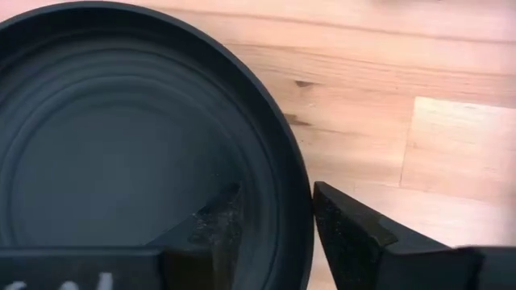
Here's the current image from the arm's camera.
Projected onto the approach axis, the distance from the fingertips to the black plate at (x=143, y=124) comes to 31mm.
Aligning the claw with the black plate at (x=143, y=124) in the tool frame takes 67mm to the left and 20mm up.
